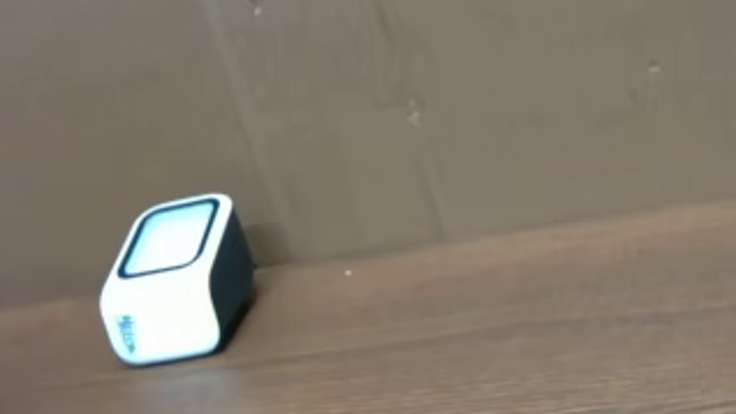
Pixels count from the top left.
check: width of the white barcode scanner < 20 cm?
yep
